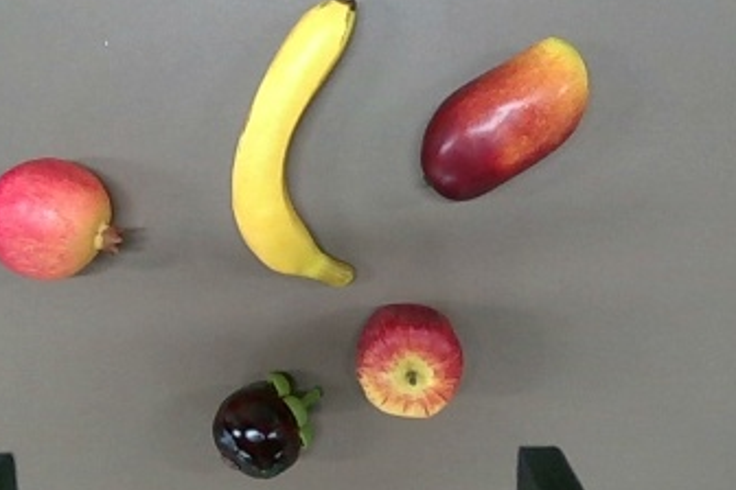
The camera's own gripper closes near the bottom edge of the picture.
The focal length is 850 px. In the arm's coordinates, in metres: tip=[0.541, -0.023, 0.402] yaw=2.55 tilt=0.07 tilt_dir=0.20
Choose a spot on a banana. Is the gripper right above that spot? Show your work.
Banana: at (283, 141)
Spot straight below the gripper: (344, 156)
Error right in the image ≈ -0.037 m
Error up in the image ≈ 0.015 m
Image right, in the arm's axes = (cos(yaw), sin(yaw)) = (cos(2.55), sin(2.55)) = (-0.830, 0.558)
Image up, in the arm's axes = (-sin(yaw), cos(yaw)) = (-0.558, -0.830)
Move = error right × image right + error up × image up = -0.037 × (-0.830, 0.558) + 0.015 × (-0.558, -0.830) = (0.022, -0.033) m
Goal = tip + move = (0.541, -0.023) + (0.022, -0.033) = (0.563, -0.056) m
Distance to move = √(0.022² + (-0.033)²) = 0.040 m
Lined up (within 0.02 m)? 0.040 ≥ 0.02, so no
